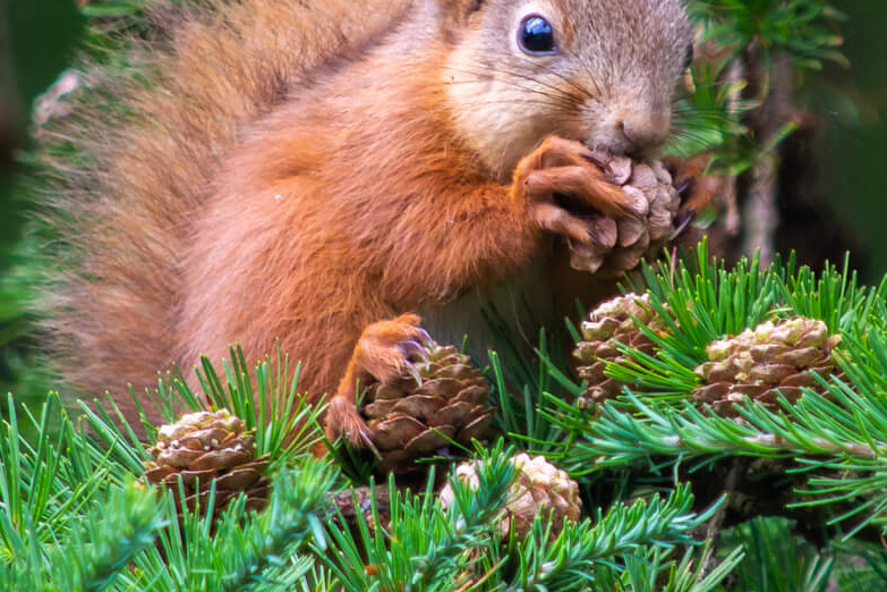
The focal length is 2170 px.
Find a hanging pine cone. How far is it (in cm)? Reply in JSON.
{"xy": [526, 495], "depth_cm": 45.7}
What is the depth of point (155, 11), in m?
0.63
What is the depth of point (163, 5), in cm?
63.1
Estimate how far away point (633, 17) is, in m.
0.59
